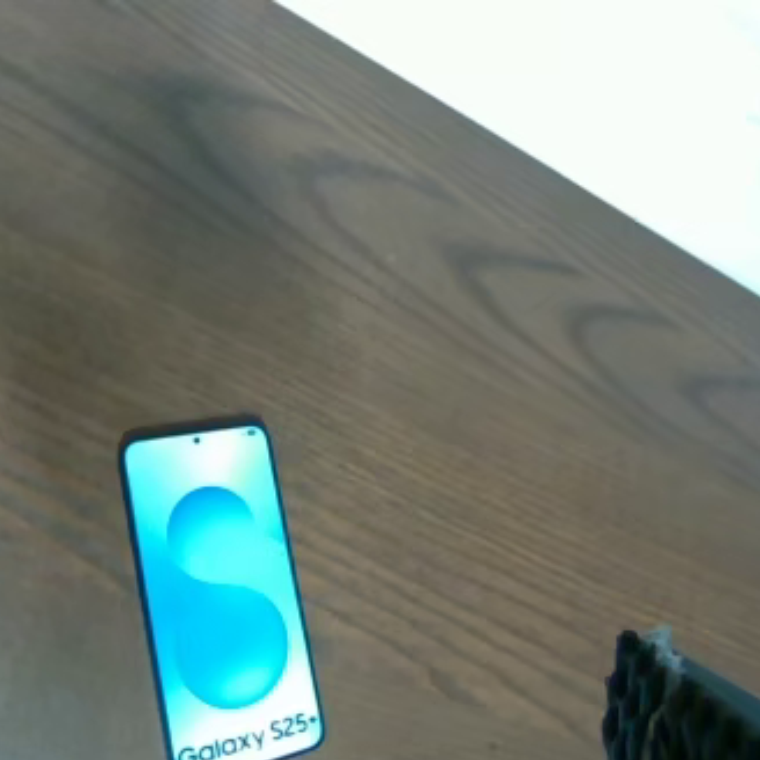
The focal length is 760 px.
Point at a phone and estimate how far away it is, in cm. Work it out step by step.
Location: (205, 508)
Opposite edges: (145, 611), (298, 586)
Size in pixels = sqrt((298 - 145)^2 + (611 - 586)^2) = 155 px
Actual size ≈ 7.4 cm
Distance from the camera = focal length * actual size / size in pixels = 760 * 7.4 / 155 = 36.3 cm
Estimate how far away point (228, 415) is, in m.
0.378
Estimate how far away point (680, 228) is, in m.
0.527
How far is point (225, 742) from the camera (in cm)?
33.6
